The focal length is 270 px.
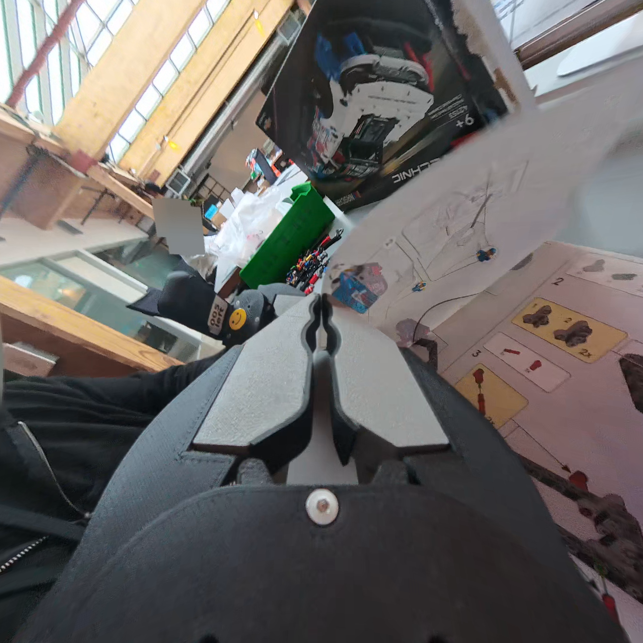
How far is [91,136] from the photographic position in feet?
13.137

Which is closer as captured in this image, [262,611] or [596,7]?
[262,611]

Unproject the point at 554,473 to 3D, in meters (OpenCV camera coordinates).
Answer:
(0.128, 0.083, 0.149)

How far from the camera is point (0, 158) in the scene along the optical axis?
3.425 metres

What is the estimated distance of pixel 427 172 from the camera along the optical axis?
0.106 m

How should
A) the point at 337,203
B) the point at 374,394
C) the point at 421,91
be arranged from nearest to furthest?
the point at 374,394 → the point at 421,91 → the point at 337,203

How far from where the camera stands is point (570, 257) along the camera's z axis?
0.673 feet

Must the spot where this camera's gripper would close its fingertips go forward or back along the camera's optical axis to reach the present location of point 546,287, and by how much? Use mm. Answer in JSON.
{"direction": "forward", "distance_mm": 53}

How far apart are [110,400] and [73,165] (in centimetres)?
560.1

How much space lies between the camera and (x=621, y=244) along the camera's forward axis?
0.187m

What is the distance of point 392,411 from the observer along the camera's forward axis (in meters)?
0.073

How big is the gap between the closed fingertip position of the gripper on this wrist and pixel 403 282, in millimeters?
46

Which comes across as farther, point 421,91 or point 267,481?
point 421,91

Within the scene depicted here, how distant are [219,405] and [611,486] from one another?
188 mm

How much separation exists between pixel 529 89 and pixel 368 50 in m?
0.188

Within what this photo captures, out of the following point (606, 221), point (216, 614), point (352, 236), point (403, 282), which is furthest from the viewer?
point (606, 221)

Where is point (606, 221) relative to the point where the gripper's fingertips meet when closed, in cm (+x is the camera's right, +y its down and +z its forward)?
(21.5, -6.1, 5.0)

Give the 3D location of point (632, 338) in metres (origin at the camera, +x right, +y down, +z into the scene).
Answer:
(0.179, 0.010, 0.155)

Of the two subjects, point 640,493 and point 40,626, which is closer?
point 40,626

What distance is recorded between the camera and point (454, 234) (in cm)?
13.8

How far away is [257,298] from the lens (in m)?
0.299

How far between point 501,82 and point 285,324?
294mm

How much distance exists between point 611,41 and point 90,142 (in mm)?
5793

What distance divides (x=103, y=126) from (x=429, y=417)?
231.70 inches

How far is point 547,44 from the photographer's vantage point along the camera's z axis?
0.265 metres

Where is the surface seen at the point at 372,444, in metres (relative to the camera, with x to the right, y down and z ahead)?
(0.013, 0.030, 0.066)

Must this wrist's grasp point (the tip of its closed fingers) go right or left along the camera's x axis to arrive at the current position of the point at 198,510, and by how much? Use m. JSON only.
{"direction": "left", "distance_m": 0.022}
